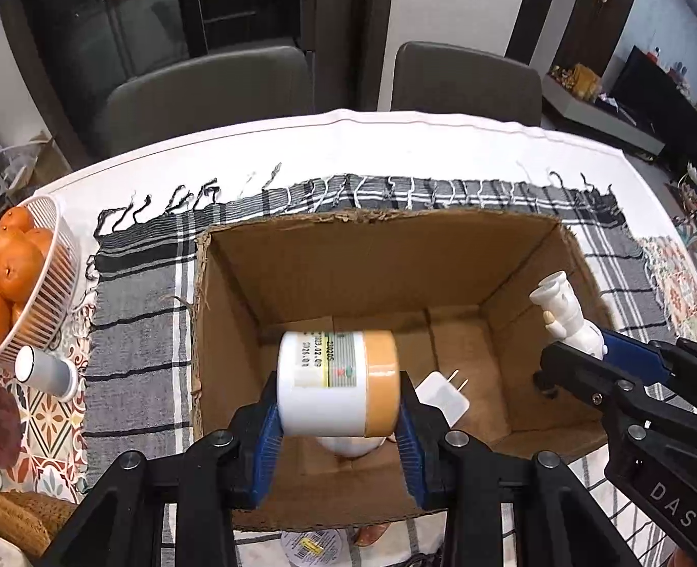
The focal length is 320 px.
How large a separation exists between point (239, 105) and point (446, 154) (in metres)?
0.34

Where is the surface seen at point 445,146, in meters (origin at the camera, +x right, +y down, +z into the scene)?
(0.153, -0.216, 0.448)

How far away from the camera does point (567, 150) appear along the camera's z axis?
510mm

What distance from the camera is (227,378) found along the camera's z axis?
6.20 inches

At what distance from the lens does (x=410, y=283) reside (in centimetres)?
24.1

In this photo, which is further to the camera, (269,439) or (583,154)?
(583,154)

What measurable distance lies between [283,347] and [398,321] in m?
0.21

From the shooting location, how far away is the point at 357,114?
1.551ft

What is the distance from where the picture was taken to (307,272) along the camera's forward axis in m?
0.21

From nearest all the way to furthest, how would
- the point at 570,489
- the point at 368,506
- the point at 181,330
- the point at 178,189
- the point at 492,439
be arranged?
the point at 570,489, the point at 368,506, the point at 492,439, the point at 181,330, the point at 178,189

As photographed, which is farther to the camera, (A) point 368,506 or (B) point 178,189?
(B) point 178,189

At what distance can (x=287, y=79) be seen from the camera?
426mm

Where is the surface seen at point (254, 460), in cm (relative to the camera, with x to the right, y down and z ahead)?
(-2.4, 4.5, 6.9)

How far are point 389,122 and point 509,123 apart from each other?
268mm

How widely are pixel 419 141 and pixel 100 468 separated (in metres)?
0.60

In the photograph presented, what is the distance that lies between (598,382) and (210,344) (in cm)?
17.2

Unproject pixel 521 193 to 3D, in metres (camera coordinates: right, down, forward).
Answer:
(0.262, -0.140, 0.413)

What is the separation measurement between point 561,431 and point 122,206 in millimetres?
559

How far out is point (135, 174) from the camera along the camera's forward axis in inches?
15.38

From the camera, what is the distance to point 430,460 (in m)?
0.07

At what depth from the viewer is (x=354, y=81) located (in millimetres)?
1375

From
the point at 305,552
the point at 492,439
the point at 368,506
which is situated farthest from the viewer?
the point at 492,439

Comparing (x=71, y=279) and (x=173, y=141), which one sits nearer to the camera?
(x=71, y=279)
